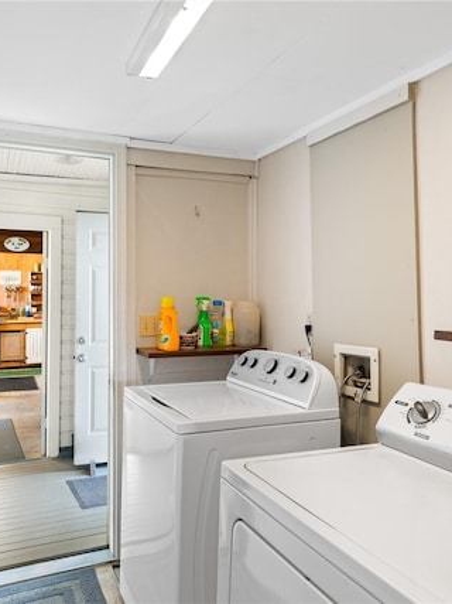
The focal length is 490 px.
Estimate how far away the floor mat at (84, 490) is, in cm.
350.4
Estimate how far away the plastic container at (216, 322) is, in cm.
280.1
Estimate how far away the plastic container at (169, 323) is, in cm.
260.5
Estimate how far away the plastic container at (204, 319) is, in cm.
273.6
